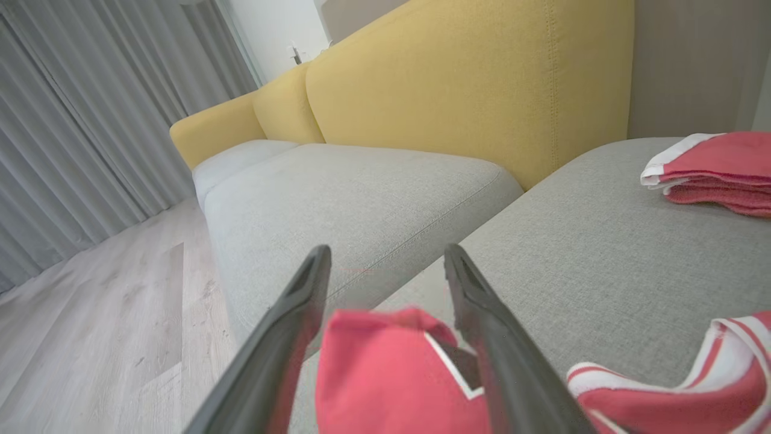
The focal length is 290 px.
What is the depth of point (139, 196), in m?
2.736
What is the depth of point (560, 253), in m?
0.263
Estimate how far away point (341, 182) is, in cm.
65.5
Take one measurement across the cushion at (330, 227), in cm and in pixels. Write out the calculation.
Real span ≈ 62.3 cm
Opposite edges: (216, 259), (513, 178)
Span in the image = √((513 − 216)² + (259 − 178)²) = 308 px
